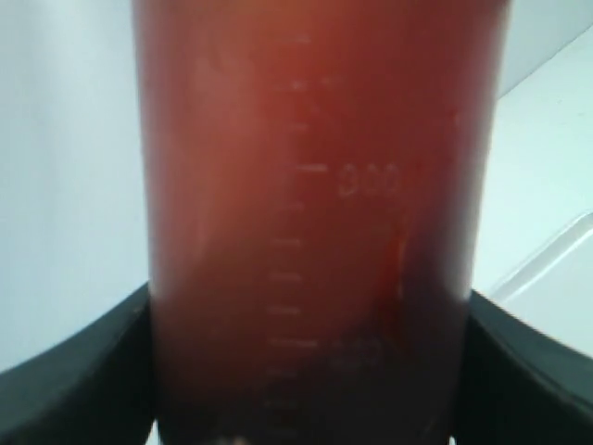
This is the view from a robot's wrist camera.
Measured from the camera, the spot at pixel (574, 270) is 42 centimetres away.
The z-distance from the camera to the spot at pixel (328, 304) is 7 centimetres.
The straight-line distance between the spot at pixel (555, 259) and the spot at pixel (328, 304) is 44 centimetres.
Looking at the spot at pixel (45, 128) and the spot at pixel (506, 116), the camera sits closer to the spot at pixel (45, 128).
The camera is separated from the spot at pixel (128, 112) by 44 centimetres.
A string stretched from the spot at pixel (133, 202) to the spot at pixel (506, 116) would measure 50 centimetres.
